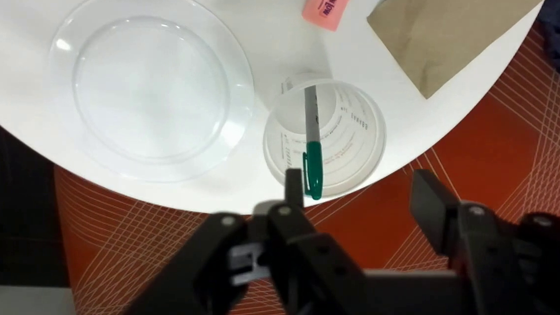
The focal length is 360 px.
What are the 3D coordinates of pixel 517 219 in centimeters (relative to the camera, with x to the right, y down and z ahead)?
(53.5, 13.9, 80.6)

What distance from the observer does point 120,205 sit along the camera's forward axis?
684mm

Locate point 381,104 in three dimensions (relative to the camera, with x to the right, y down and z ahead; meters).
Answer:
(0.109, -0.057, 0.385)

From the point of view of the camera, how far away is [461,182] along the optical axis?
756 millimetres

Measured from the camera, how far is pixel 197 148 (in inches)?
14.82

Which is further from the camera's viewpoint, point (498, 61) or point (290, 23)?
point (498, 61)

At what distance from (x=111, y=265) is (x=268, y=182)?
0.492 meters

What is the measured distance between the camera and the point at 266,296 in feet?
2.545

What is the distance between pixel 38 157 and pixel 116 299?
1.860ft

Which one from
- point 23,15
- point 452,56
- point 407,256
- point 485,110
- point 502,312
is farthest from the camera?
point 407,256

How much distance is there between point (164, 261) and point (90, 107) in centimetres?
47.4

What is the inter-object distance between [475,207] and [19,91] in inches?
14.76

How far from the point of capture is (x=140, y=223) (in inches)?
27.66

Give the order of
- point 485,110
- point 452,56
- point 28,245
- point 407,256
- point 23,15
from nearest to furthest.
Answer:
point 23,15, point 452,56, point 485,110, point 407,256, point 28,245

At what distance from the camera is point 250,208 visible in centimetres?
41.6

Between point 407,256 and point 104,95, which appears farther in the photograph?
point 407,256

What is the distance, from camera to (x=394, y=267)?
32.25 inches

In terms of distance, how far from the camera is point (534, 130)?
2.406ft

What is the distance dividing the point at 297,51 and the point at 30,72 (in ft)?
0.793

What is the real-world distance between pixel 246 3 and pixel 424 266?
0.730 meters

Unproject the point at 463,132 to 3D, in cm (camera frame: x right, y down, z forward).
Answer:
(36.9, -5.1, 71.6)

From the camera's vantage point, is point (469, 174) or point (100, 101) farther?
point (469, 174)

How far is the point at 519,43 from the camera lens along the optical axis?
15.06 inches
